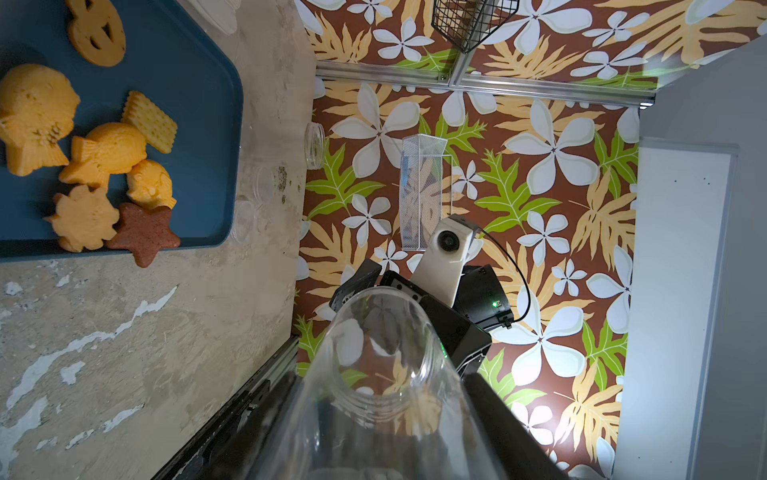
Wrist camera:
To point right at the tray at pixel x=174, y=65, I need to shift 21 cm to the left and 11 cm up.
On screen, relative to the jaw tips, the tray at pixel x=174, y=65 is higher.
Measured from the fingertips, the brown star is 25 cm away.
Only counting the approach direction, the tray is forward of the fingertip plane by 25 cm.
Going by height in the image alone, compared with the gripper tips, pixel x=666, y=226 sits higher.
